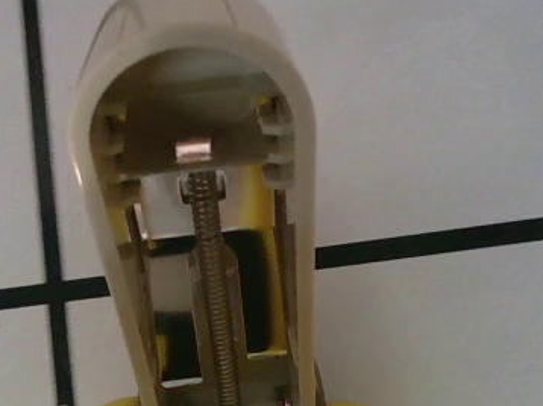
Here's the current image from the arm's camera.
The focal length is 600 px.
Query: Would you say point column 37, row 262 lies more than 5 centimetres from where the camera is? (yes/no)
Result: yes
Query: Please determine how far apart the cream-white stapler at column 196, row 108 and point column 404, row 126 are. I need it in centimeters. Answer in a sentence.
Result: My estimate is 6 centimetres.
Query: What's the camera's distance to point column 466, row 352? I need it in centimeters. Answer in a sentence.
Result: Point column 466, row 352 sits about 11 centimetres away.
Query: How far away from the viewer does the cream-white stapler at column 196, row 108 sit? I need it in centimeters. Tell me briefly.
Result: Somewhere near 6 centimetres.
Query: Checking: how far is point column 466, row 352 from point column 61, row 94? I need it in centimeters. Tell me briefly.
Result: 9 centimetres
